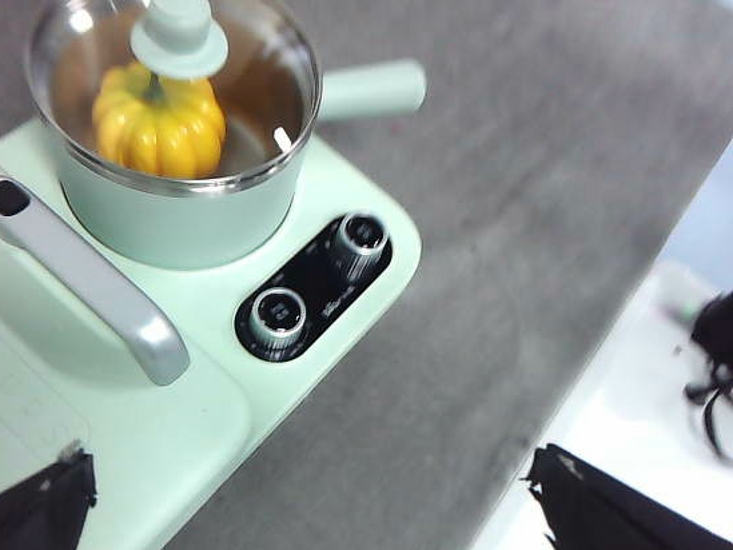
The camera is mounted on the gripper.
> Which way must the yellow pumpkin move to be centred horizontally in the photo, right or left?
right
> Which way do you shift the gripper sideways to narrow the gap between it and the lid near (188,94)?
left
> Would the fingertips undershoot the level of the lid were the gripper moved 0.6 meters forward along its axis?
No.
